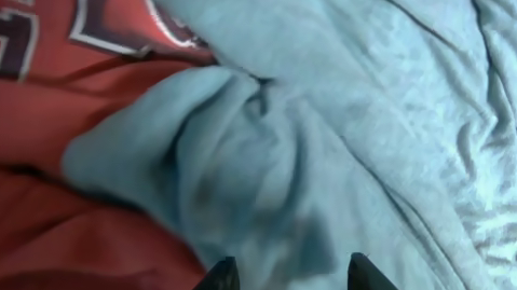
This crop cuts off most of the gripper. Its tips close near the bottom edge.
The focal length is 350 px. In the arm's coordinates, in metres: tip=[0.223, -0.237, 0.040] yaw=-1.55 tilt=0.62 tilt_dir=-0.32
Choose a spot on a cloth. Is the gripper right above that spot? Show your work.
Cloth: pixel (394, 130)
Spot straight below the gripper: (274, 269)
Error right in the image: about 0.047 m
Error up in the image: about 0.051 m
Image right, in the arm's axes = (cos(yaw), sin(yaw)) = (cos(-1.55), sin(-1.55)) = (0.021, -1.000)
Image up, in the arm's axes = (-sin(yaw), cos(yaw)) = (1.000, 0.021)
Move = error right * image right + error up * image up = 0.047 * (0.021, -1.000) + 0.051 * (1.000, 0.021) = (0.052, -0.046) m
Goal = tip + move = (0.223, -0.237) + (0.052, -0.046) = (0.275, -0.283) m
Length of the move = sqrt(0.052^2 + (-0.046)^2) = 0.069 m
Lined up (within 0.02 m)? 0.069 >= 0.02, so no
